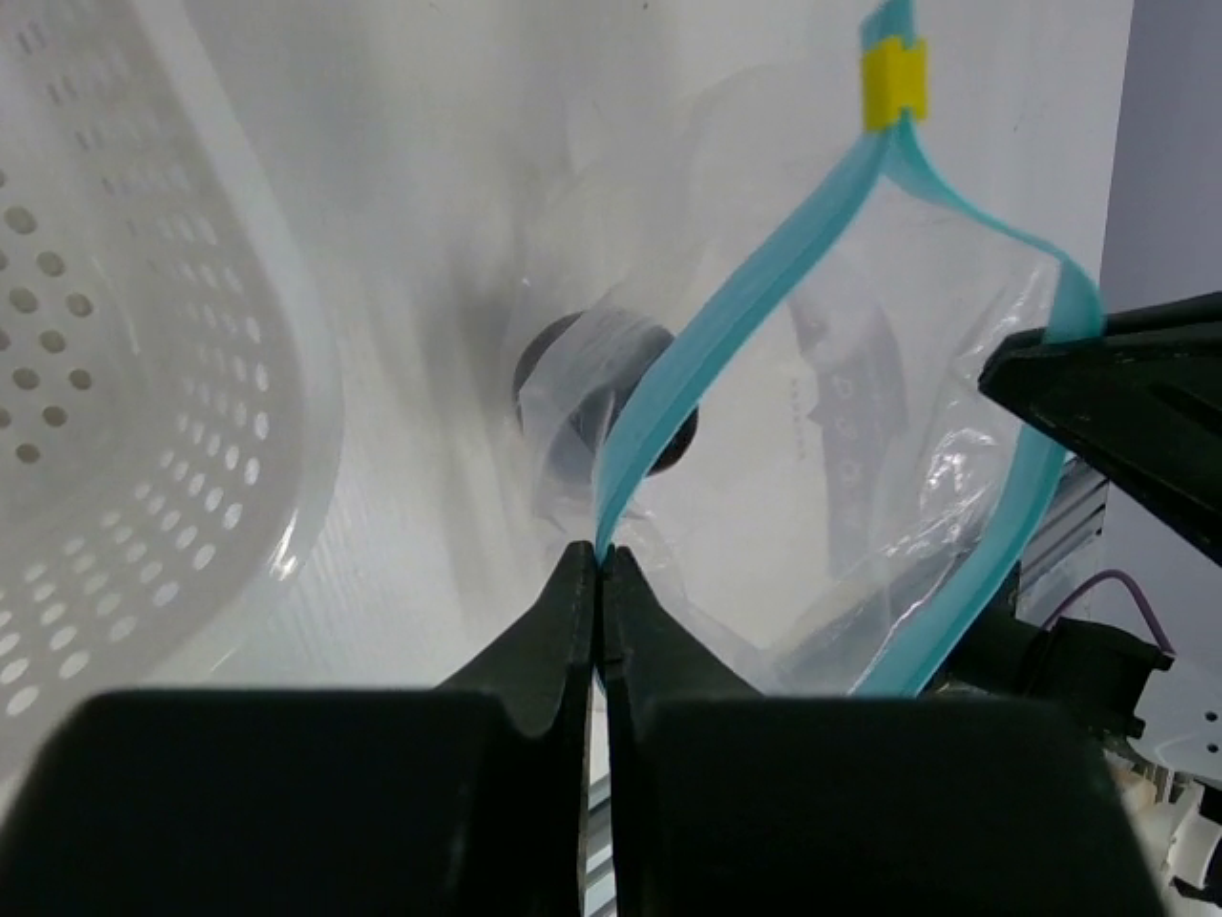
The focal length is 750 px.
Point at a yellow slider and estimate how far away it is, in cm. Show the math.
Location: (890, 81)
Edge pixels: (863, 84), (927, 84)
Apparent size = 927 - 863 = 64 px
Physical size: about 1.2 cm
Depth = focal length * physical size / apparent size = 750 * 1.2 / 64 = 14.1 cm
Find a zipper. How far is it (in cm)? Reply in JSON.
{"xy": [667, 392], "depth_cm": 14.1}
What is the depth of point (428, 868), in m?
0.029
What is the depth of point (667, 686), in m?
0.078
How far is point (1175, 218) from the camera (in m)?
0.659
